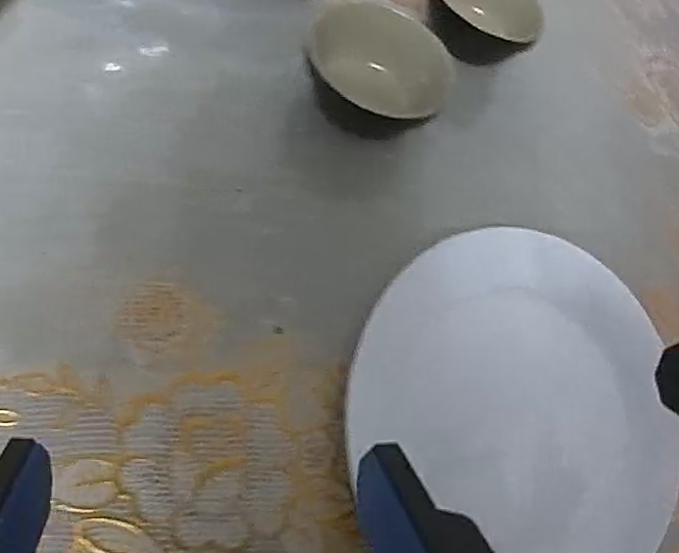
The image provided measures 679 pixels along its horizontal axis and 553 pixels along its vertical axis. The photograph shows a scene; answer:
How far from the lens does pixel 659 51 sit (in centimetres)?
35.9

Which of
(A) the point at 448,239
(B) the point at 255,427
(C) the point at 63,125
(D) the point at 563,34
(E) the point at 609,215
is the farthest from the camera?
(D) the point at 563,34

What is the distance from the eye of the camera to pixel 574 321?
24.0cm

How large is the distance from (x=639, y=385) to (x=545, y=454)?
5.5 centimetres

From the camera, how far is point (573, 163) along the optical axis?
28.6 centimetres

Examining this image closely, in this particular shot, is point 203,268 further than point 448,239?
No

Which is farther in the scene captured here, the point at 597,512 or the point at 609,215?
the point at 609,215

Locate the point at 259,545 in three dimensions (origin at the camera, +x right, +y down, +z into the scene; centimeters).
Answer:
(-2.2, 8.4, 18.2)

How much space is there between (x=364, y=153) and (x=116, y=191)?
99mm

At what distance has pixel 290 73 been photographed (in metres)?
0.256

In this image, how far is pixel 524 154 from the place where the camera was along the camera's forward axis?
0.909 feet

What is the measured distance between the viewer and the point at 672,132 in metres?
0.326

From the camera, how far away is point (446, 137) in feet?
0.873

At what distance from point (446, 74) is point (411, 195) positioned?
51 mm

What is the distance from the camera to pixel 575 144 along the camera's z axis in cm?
29.2

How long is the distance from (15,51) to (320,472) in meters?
0.204

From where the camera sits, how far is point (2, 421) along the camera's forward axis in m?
0.171

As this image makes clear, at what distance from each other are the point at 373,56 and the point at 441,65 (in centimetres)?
3.2

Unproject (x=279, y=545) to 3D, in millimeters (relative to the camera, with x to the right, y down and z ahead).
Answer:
(-16, 84, 183)

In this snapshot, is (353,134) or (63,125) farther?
(353,134)

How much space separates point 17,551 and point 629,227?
28.5cm

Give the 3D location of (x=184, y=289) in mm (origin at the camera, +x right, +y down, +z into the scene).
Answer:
(-52, 4, 206)

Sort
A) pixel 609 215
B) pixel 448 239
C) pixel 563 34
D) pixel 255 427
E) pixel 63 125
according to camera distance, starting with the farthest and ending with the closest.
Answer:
pixel 563 34 → pixel 609 215 → pixel 448 239 → pixel 63 125 → pixel 255 427
